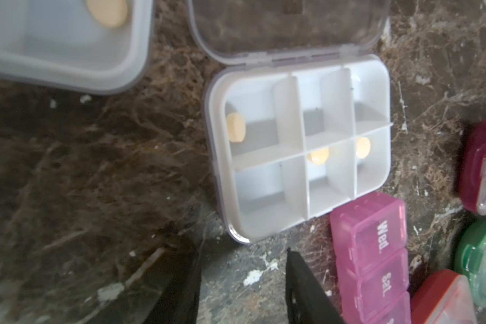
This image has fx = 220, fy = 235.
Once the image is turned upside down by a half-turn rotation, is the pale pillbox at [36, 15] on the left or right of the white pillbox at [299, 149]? right
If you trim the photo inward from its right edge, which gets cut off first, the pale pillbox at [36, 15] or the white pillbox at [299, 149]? the white pillbox
